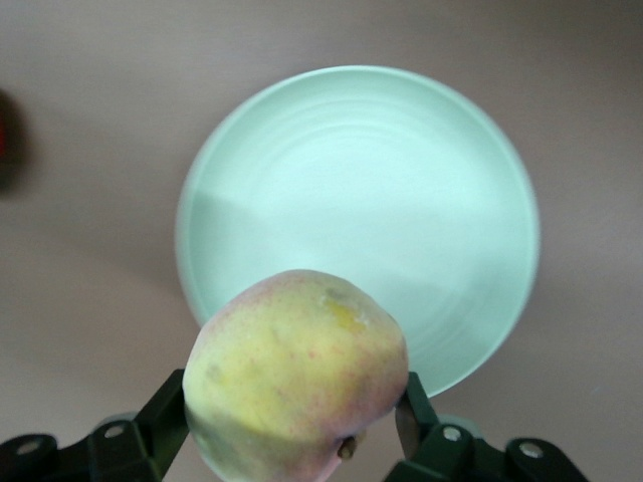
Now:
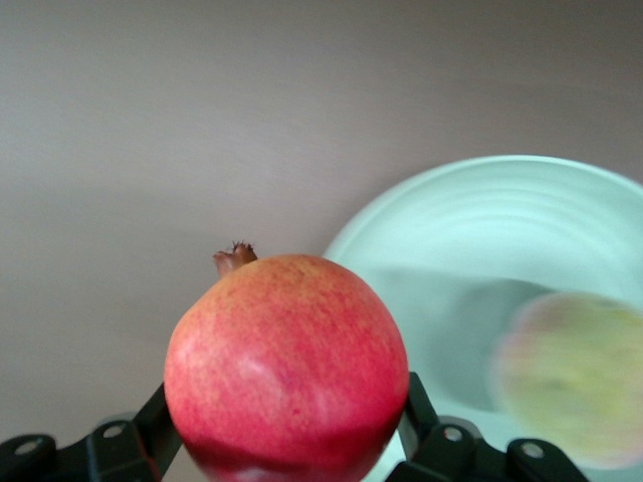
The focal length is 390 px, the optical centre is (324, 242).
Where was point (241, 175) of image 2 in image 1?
[153, 30]
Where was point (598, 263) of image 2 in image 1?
[450, 194]
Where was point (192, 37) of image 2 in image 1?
out of view
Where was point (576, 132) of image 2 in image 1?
[465, 71]
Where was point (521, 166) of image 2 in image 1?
[407, 87]
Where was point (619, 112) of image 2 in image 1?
[504, 64]
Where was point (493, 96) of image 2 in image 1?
[405, 16]
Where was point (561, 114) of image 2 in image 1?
[457, 51]
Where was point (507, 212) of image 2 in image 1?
[388, 129]
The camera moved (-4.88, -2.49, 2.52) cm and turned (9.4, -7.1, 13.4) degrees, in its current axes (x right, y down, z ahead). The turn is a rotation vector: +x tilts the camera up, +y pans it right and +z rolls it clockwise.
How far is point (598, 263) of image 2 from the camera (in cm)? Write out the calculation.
Same point in image 1: (450, 194)
Lens distortion: small
Without the rotation = (450, 194) rotated by (-9.4, 7.1, -13.4) degrees = (496, 222)
Disparity in x = 496 - 598 = -102 px
Pixels from centre = 496 - 324 = 172 px
Depth = (focal length × move right - pixels from centre × move ahead) / disparity = (390 × (-4.88) - 172 × 2.52) / (-102) = (-1903.2 - 433.44) / (-102) = -2336.64 / (-102) = 22.9 cm
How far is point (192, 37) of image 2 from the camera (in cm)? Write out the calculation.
Same point in image 1: out of view, so can't triangulate
Estimated depth ≈ 26.3 cm
